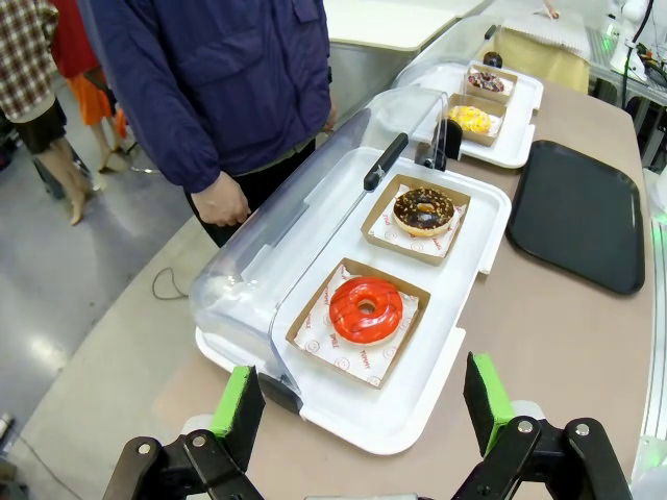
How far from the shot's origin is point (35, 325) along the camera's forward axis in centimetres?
158.8

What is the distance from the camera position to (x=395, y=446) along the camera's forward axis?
36.0 centimetres

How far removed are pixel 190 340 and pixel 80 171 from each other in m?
1.494

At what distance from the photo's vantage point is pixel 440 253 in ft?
1.758

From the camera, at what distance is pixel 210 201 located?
0.662 metres

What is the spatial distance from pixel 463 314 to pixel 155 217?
196.8 centimetres

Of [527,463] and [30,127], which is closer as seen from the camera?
[527,463]

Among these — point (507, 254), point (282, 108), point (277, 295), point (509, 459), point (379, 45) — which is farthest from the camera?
point (379, 45)

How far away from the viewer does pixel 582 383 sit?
39.7 cm

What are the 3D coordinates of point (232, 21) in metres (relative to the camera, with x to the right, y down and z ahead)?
(-0.161, -0.374, 0.508)

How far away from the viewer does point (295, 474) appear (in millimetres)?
369

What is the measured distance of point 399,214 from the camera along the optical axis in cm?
56.3

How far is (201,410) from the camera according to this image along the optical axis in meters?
0.422

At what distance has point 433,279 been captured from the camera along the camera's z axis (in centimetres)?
51.3

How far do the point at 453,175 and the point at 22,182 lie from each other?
3571 millimetres

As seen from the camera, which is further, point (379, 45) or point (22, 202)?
point (22, 202)

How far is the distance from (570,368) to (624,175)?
495mm

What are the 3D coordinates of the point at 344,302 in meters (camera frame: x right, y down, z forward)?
(0.013, 0.057, 0.456)

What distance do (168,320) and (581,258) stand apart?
61.12 inches

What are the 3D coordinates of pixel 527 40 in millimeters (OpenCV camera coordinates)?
(1012, -1124, 1560)

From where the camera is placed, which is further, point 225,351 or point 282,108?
point 282,108

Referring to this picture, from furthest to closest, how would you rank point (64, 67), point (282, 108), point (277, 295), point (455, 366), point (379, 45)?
point (64, 67) → point (379, 45) → point (282, 108) → point (455, 366) → point (277, 295)

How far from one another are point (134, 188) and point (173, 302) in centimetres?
106.9
